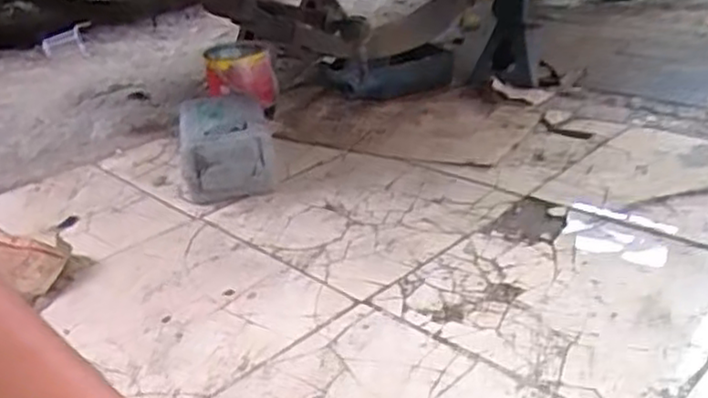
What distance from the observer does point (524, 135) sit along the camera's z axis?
4.258ft

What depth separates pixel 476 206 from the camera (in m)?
1.13

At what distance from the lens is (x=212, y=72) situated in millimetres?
1469

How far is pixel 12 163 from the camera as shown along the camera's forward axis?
1.42 metres

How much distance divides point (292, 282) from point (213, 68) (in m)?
0.60

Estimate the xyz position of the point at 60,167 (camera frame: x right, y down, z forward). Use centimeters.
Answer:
(-58.0, -6.2, 140.9)

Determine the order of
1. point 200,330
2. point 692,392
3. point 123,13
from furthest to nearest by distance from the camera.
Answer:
1. point 123,13
2. point 200,330
3. point 692,392

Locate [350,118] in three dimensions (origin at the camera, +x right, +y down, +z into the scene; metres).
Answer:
(-0.007, -0.166, 1.461)

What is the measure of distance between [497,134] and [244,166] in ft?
1.53

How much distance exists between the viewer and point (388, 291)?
0.97 metres

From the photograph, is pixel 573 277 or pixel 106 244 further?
pixel 106 244

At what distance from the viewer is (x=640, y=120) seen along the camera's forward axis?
126.8 centimetres

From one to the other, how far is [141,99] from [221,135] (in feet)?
1.76

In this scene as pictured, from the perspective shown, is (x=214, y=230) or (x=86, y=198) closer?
(x=214, y=230)

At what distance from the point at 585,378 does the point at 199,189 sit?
2.278ft

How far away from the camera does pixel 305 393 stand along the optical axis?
0.81 m

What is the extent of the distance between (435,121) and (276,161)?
348mm

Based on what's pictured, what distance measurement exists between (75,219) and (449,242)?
2.007 feet

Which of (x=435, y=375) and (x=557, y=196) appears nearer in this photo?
(x=435, y=375)

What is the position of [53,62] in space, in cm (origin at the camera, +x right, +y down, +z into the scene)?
(-82.5, -37.4, 195.4)

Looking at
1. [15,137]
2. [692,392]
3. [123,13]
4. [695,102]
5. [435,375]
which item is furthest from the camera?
[123,13]

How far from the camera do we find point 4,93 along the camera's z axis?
1.78 m

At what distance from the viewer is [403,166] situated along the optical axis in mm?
1286
